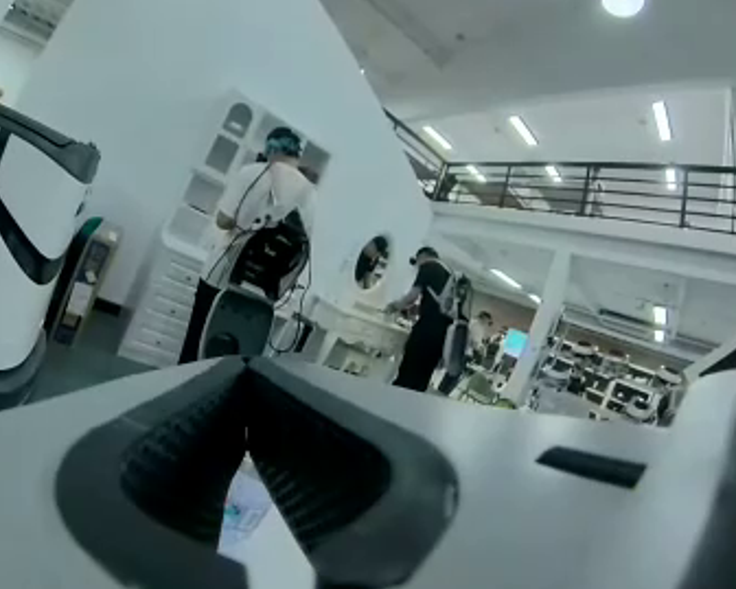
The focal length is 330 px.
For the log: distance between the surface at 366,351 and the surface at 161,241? It's about 2.09 meters.
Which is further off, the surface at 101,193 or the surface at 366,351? The farther one is the surface at 366,351.
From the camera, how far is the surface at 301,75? 2.19 meters from the camera.
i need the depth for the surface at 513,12 4.20 meters from the camera.
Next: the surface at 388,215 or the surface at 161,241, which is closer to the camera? The surface at 161,241 is in front.
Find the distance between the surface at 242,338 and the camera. 1.42 meters or so.
